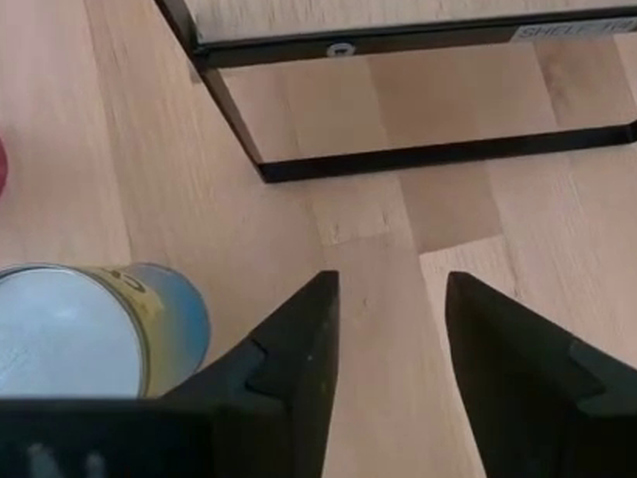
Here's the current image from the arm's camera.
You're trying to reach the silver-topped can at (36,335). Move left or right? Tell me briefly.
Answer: The silver-topped can at (36,335) is positioned to the gripper's left.
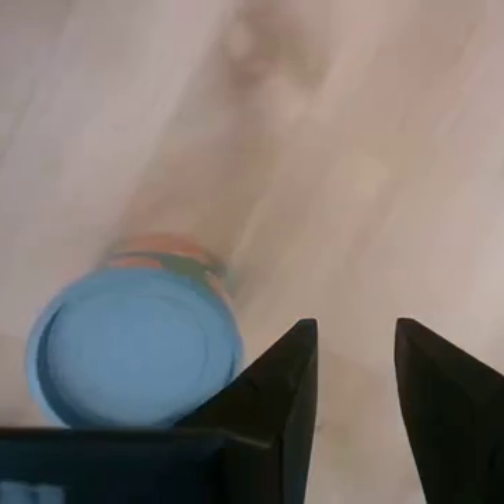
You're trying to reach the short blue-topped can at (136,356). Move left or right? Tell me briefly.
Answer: The short blue-topped can at (136,356) is positioned to the gripper's left.
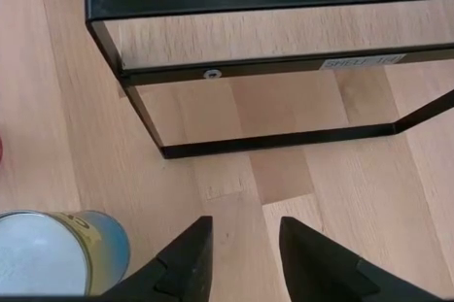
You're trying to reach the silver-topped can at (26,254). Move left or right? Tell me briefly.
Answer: The silver-topped can at (26,254) is positioned to the gripper's left.
